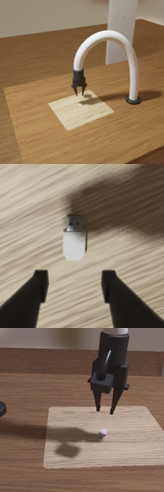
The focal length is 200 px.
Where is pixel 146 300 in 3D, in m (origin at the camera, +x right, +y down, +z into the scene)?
(0.062, 0.052, 0.191)

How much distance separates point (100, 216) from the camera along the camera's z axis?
0.15 metres

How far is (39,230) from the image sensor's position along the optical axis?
15.6 cm

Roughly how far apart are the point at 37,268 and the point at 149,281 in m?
0.10

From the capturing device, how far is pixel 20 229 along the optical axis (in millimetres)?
154

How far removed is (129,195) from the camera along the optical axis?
15.0cm

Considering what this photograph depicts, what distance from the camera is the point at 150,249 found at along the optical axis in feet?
0.56

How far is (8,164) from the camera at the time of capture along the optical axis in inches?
5.32

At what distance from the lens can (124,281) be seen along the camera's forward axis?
7.10 inches

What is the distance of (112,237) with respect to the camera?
162 millimetres

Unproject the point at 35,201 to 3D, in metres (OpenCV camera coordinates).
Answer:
(-0.035, -0.033, 0.147)

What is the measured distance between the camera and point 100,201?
150 millimetres

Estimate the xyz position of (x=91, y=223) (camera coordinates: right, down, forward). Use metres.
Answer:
(0.008, -0.018, 0.157)
